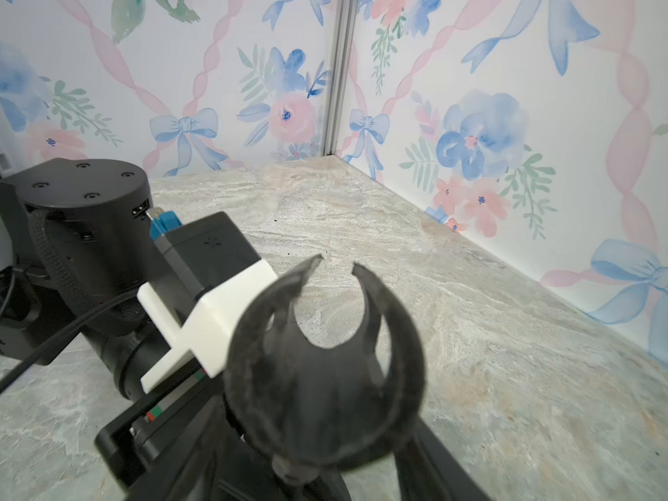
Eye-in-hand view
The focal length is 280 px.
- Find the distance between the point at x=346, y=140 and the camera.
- Around 78.0 centimetres
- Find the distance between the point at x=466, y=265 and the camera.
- Around 47.5 centimetres
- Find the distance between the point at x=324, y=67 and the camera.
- Around 71.6 centimetres
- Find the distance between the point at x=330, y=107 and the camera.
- Around 76.6 centimetres
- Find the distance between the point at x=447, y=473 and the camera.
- Around 6.6 centimetres
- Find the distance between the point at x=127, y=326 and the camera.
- Around 15.1 centimetres
